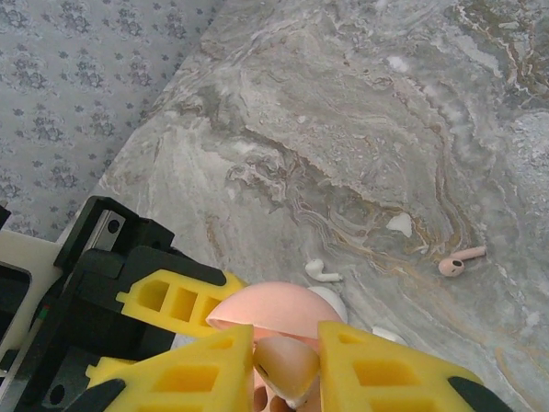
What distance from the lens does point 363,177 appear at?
1.055ft

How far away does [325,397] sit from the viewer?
0.08 meters

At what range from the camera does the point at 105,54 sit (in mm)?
624

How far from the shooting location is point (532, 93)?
0.27 meters

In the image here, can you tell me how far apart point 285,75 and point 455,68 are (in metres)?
0.21

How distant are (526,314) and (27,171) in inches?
27.56

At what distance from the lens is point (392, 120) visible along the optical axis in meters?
0.33

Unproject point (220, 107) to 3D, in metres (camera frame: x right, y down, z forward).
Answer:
(-0.077, -0.141, 0.514)

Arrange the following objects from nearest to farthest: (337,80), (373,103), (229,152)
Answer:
(373,103), (337,80), (229,152)

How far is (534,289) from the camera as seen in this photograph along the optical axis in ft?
0.70

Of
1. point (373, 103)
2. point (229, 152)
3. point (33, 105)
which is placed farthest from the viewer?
point (33, 105)

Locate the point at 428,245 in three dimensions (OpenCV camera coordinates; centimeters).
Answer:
(11.3, 2.9, 26.2)

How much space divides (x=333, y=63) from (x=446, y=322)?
30.9 cm

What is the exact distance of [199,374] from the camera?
0.07 m

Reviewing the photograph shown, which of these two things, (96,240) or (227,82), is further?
(227,82)

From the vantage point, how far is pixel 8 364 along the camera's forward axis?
5.36 inches

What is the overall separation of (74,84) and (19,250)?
57.6cm

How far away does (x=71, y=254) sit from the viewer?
15.2cm

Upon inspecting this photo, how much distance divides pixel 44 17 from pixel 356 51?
486 millimetres

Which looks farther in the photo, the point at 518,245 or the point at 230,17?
the point at 230,17

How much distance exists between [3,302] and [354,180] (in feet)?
0.87

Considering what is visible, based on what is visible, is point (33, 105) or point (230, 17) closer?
point (33, 105)

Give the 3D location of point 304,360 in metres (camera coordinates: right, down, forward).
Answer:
(0.008, 0.038, 0.089)
